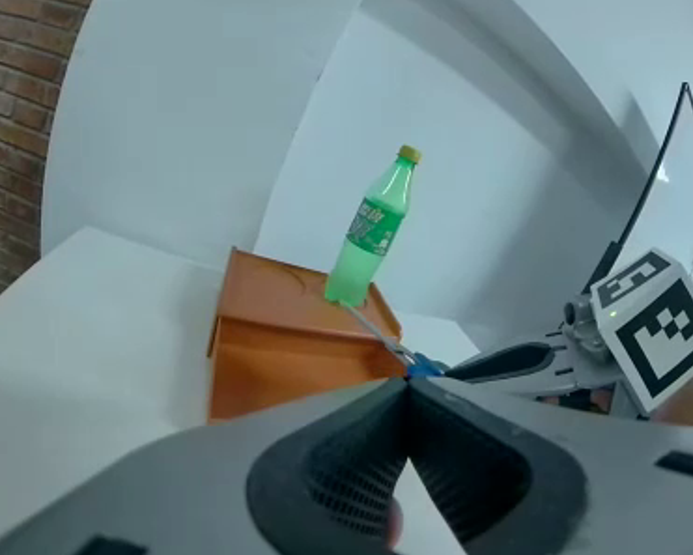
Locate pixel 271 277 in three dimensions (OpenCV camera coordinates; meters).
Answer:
(-0.104, 0.001, 0.398)

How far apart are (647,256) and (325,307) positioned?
0.354 m

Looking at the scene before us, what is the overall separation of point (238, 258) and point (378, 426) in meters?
0.348

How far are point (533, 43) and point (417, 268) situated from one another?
0.682 m

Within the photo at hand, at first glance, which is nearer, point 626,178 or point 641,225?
point 641,225

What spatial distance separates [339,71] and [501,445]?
0.663 m

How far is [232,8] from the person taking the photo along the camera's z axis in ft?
0.973

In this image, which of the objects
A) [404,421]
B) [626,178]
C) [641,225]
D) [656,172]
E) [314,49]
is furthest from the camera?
[626,178]

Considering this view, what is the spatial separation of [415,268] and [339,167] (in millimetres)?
368

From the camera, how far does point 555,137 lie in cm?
67.3

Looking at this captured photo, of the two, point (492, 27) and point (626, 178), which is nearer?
point (492, 27)

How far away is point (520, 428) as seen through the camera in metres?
0.064

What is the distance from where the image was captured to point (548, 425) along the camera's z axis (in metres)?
0.063

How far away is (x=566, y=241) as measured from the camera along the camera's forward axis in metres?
0.899

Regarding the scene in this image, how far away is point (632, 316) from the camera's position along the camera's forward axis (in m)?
0.106

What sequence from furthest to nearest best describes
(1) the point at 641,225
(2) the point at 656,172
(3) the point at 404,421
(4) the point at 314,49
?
(1) the point at 641,225 → (2) the point at 656,172 → (4) the point at 314,49 → (3) the point at 404,421

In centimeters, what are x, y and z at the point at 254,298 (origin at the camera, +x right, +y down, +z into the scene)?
(-11.1, 2.6, 34.6)

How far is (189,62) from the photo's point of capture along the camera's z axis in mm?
326

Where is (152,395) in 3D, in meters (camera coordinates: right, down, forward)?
(-0.191, 0.117, 0.251)

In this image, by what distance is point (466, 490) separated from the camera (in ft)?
0.249

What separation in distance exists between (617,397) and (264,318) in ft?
1.059

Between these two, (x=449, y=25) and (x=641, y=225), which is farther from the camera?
(x=641, y=225)

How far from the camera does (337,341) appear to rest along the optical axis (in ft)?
1.229
